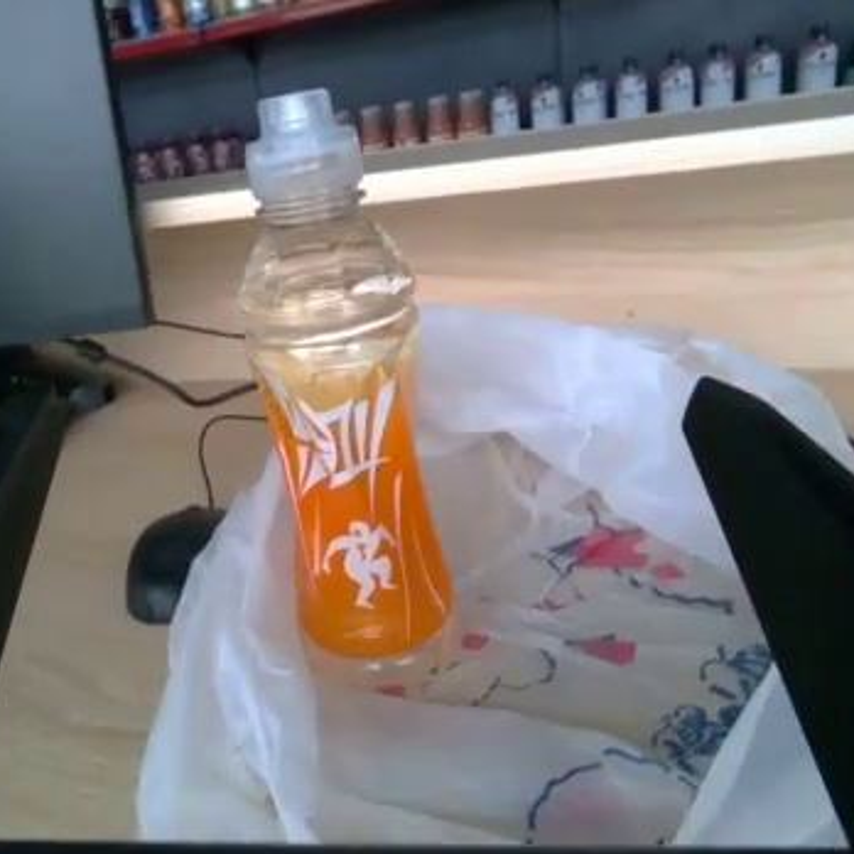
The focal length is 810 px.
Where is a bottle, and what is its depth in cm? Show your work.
Location: (327, 303)
Edges: (265, 401), (414, 372)
Size in the image = √((414 - 265)² + (401 - 372)²) = 152 px
Real size ≈ 5.8 cm
Depth = focal length × real size / size in the image = 810 × 5.8 / 152 = 30.9 cm
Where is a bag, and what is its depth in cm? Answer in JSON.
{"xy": [600, 727], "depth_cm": 31.6}
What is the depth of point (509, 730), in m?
0.32
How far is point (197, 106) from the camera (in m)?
2.13
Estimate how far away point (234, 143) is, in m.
2.02
